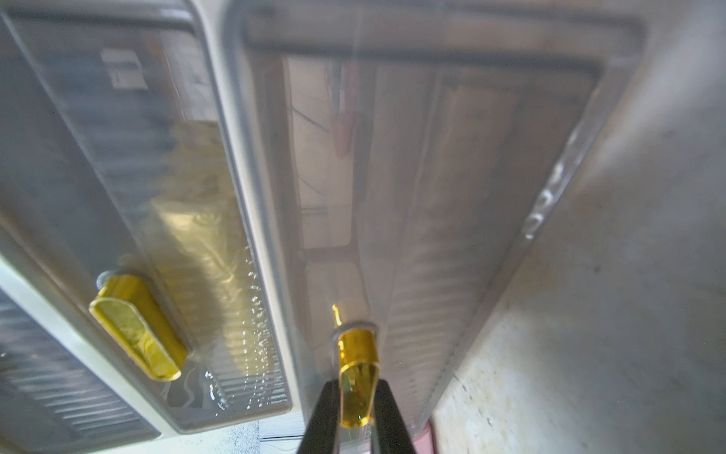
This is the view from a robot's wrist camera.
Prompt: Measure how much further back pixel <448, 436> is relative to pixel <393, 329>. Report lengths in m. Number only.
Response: 0.047

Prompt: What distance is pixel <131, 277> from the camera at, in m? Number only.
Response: 0.074

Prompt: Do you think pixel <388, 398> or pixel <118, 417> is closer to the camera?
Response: pixel <388, 398>

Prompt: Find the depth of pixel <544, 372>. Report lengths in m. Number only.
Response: 0.075

